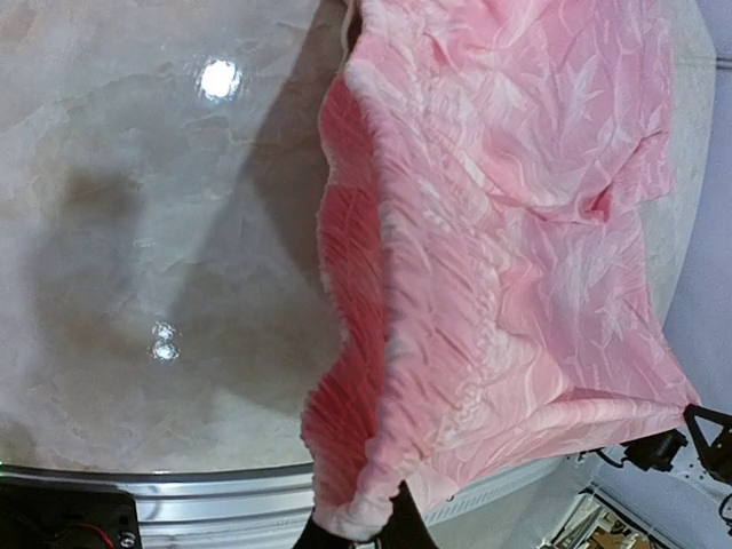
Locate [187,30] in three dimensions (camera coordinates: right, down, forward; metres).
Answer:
(-0.079, -0.107, 0.140)

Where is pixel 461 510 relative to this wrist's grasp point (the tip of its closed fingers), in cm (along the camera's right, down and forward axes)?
(11.7, 23.6, 30.0)

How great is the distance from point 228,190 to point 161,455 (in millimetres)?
161

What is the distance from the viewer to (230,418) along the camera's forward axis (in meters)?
0.21

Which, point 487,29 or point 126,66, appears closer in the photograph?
point 126,66

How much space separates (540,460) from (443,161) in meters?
0.46

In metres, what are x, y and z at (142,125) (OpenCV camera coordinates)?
(-0.097, -0.063, 0.145)

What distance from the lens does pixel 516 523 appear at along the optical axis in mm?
529

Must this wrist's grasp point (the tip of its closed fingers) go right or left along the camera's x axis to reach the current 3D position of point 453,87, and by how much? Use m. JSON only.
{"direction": "right", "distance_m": 0.050}

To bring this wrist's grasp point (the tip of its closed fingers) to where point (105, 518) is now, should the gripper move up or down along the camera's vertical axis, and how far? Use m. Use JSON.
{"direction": "down", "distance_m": 0.106}

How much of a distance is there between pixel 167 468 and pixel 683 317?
86.9 cm

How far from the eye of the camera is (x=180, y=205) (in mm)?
165

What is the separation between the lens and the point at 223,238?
179mm

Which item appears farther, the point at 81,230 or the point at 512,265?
the point at 512,265

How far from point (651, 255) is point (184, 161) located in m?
0.58

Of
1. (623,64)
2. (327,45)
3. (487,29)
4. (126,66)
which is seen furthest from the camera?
(623,64)

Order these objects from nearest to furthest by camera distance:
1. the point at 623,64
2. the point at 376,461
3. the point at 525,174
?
the point at 376,461, the point at 525,174, the point at 623,64

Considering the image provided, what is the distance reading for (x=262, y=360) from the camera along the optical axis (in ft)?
0.69

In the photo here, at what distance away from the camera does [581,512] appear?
0.82 m

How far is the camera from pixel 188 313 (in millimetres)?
181

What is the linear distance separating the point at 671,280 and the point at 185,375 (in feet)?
2.50

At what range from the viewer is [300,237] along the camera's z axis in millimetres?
199

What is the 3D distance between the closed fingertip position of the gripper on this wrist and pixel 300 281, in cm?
12.8

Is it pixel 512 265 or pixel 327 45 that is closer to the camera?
pixel 327 45

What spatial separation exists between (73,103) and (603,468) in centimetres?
102.8

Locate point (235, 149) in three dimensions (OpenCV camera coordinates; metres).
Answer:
(-0.060, -0.056, 0.169)

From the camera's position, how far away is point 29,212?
12.9 centimetres
